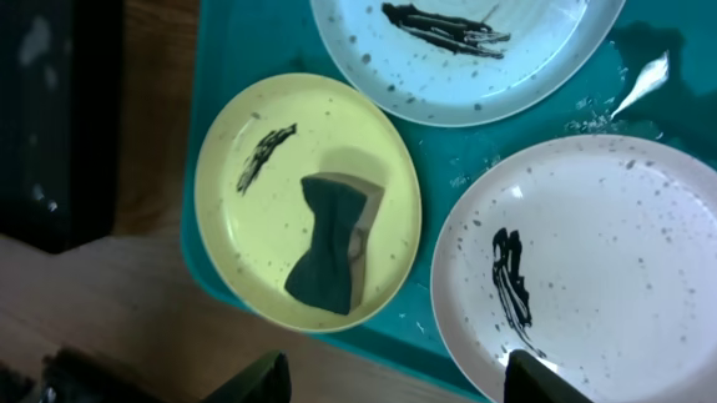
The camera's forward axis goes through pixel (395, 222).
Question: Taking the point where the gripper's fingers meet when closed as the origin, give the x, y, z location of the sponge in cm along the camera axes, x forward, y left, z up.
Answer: (18.8, 4.8, -0.6)

